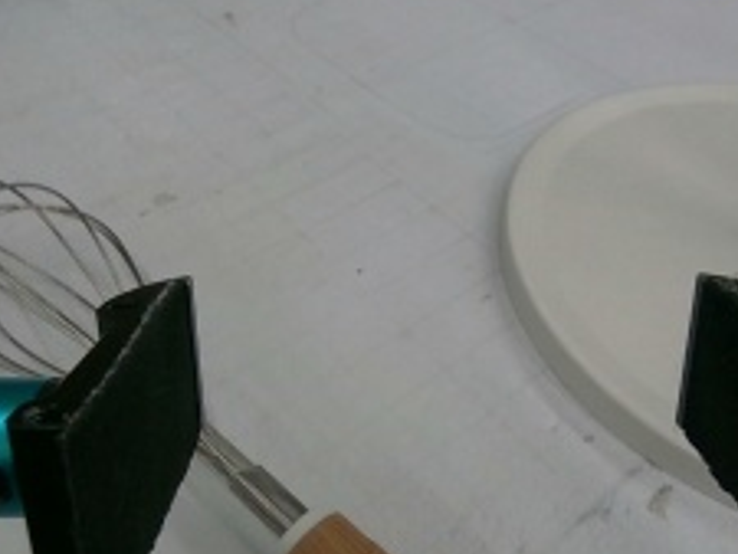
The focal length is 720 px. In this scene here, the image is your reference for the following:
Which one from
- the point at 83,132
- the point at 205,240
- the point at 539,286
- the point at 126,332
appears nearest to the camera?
the point at 126,332

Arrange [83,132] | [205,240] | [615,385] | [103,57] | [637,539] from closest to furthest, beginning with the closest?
1. [637,539]
2. [615,385]
3. [205,240]
4. [83,132]
5. [103,57]

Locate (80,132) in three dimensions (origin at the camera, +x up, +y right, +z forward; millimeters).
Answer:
(60, -121, 299)

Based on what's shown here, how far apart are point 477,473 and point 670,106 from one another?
186 millimetres

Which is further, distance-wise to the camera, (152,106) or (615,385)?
(152,106)

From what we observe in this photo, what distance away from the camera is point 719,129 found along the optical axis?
0.284 metres

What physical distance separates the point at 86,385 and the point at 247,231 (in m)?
0.192

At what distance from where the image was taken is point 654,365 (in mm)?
203

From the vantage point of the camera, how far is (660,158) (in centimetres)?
26.9

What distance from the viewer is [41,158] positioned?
28.7 cm

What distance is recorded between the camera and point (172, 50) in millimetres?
346

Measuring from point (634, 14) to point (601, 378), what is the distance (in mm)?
252

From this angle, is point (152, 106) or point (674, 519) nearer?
point (674, 519)

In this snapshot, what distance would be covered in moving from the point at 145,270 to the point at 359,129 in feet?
0.364

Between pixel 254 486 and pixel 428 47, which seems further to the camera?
pixel 428 47

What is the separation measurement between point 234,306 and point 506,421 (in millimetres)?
94

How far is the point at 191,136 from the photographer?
11.78 inches

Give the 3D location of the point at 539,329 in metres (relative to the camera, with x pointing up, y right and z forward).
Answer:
(-0.016, 0.053, 0.221)

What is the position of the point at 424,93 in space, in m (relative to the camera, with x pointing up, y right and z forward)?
(0.083, 0.025, 0.324)

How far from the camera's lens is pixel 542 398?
0.213 meters

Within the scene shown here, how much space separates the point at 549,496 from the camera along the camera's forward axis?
0.190 metres

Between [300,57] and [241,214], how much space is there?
0.374ft

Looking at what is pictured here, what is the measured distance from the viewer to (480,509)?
0.615ft
